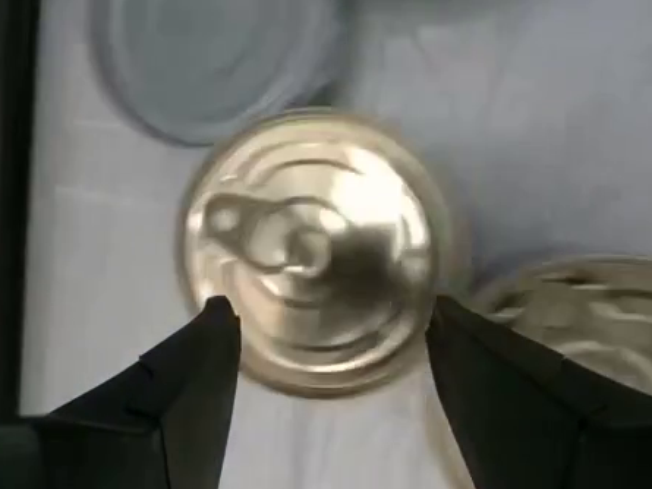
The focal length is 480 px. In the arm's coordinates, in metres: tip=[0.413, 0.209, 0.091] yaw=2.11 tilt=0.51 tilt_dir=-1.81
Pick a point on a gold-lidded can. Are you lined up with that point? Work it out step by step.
Gold-lidded can: at (314, 252)
Going straight down, the gripper lands at: (353, 313)
Error right in the image ≈ -0.010 m
Error up in the image ≈ 0.016 m
Image right, in the arm's axes = (cos(yaw), sin(yaw)) = (cos(2.11), sin(2.11)) = (-0.513, 0.858)
Image up, in the arm's axes = (-sin(yaw), cos(yaw)) = (-0.858, -0.513)
Move = error right * image right + error up * image up = -0.010 * (-0.513, 0.858) + 0.016 * (-0.858, -0.513) = (-0.009, -0.017) m
Goal = tip + move = (0.413, 0.209) + (-0.009, -0.017) = (0.404, 0.192) m
Length of the move = sqrt((-0.009)^2 + (-0.017)^2) = 0.019 m
Lined up (within 0.02 m)? 0.019 < 0.02, so yes
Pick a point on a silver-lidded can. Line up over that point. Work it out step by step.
Silver-lidded can: at (211, 47)
Going straight down, the gripper lands at: (353, 313)
Error right in the image ≈ -0.049 m
Error up in the image ≈ 0.083 m
Image right, in the arm's axes = (cos(yaw), sin(yaw)) = (cos(2.11), sin(2.11)) = (-0.513, 0.858)
Image up, in the arm's axes = (-sin(yaw), cos(yaw)) = (-0.858, -0.513)
Move = error right * image right + error up * image up = -0.049 * (-0.513, 0.858) + 0.083 * (-0.858, -0.513) = (-0.046, -0.085) m
Goal = tip + move = (0.413, 0.209) + (-0.046, -0.085) = (0.367, 0.124) m
Length of the move = sqrt((-0.046)^2 + (-0.085)^2) = 0.097 m
Lined up to begin with (within 0.02 m)? 0.097 >= 0.02, so no
